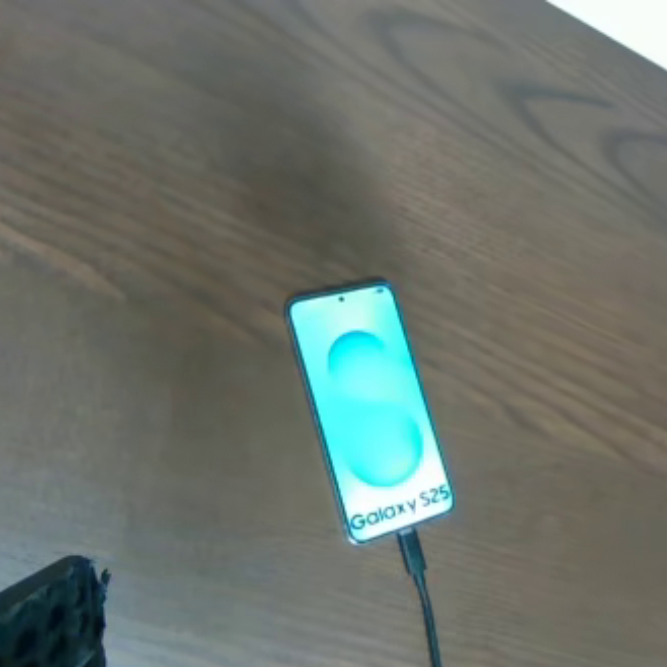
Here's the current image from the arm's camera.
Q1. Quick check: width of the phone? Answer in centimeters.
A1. 6.8

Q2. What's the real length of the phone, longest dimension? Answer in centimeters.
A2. 14.6

